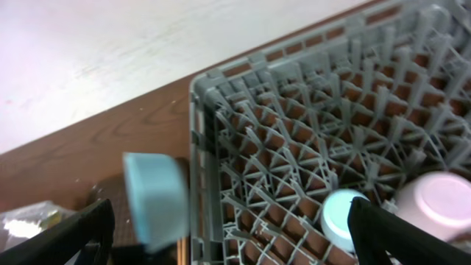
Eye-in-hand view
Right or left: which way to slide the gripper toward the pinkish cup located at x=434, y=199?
Right.
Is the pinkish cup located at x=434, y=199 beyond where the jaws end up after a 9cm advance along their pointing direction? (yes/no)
Yes.
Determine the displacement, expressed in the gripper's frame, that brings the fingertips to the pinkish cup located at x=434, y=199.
21.4cm to the right; 10.0cm down; 13.0cm forward.
